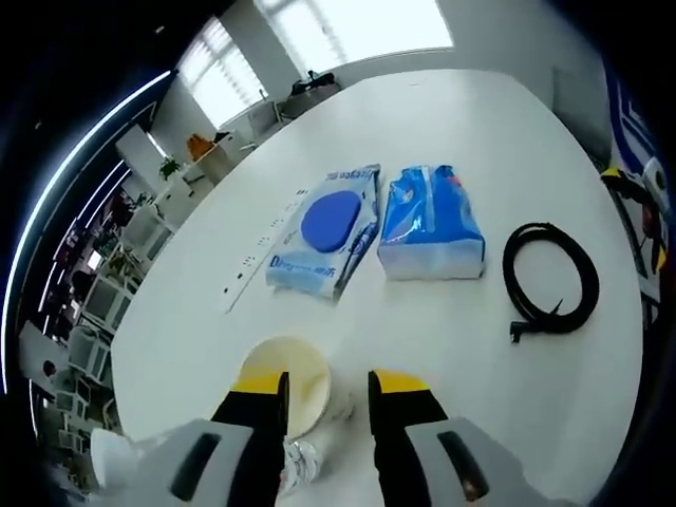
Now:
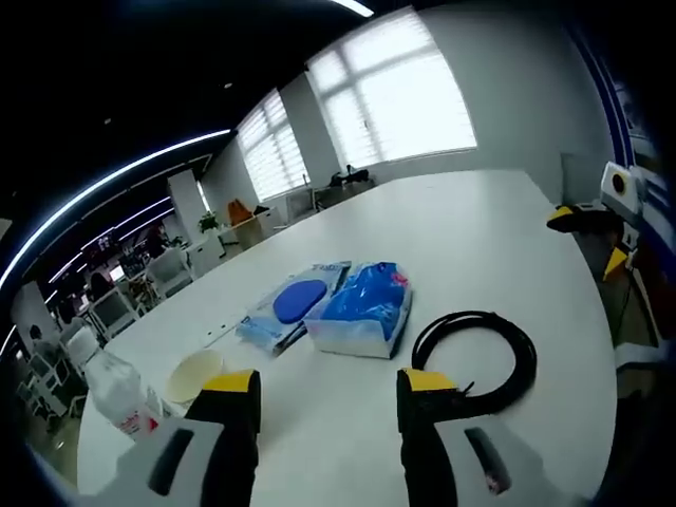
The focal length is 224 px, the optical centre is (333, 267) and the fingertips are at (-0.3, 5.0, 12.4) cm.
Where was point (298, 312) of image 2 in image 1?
[339, 235]
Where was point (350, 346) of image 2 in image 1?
[435, 270]
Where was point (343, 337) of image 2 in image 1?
[428, 260]
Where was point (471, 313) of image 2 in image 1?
[534, 225]
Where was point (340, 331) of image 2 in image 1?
[425, 253]
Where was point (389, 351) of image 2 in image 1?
[480, 270]
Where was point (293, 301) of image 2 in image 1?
[325, 223]
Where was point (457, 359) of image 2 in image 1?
[538, 276]
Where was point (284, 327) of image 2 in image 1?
[331, 259]
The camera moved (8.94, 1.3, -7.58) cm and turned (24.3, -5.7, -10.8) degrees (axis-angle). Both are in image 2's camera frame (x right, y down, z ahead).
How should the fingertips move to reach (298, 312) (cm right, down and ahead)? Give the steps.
In image 1: (339, 235)
Lens distortion: small
With the camera's turn undone = (339, 235) rotated by (-24.3, 5.7, 10.8) degrees = (359, 336)
Disparity in x = 359 - 298 = 61 px
Pixels from centre = 359 - 333 = 26 px
Depth = (focal length * move right - pixels from centre * move ahead) / disparity = (224 * 8.94 - 26 * (-7.58)) / 61 = (2002.56 - (-197.08)) / 61 = 2199.64 / 61 = 36.1 cm
Right of the camera ≈ -5.8 cm
Down from the camera ≈ 7.3 cm
Offset = (right, down, depth) - fingertips = (-5.8, 7.3, 36.1) - (-0.3, 5.0, 12.4) = (-5.5, 2.3, 23.7) cm
Between the fingers? no
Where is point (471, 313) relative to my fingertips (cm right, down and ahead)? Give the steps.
In image 1: (534, 225)
Lens distortion: too large to triangulate
Depth by eye ≈ 22.3 cm
Right of the camera ≈ 16.3 cm
Down from the camera ≈ 5.3 cm
Offset = (right, down, depth) - fingertips = (16.3, 5.3, 22.3) - (-0.3, 5.0, 12.4) = (16.6, 0.3, 9.9) cm
Between the fingers? no
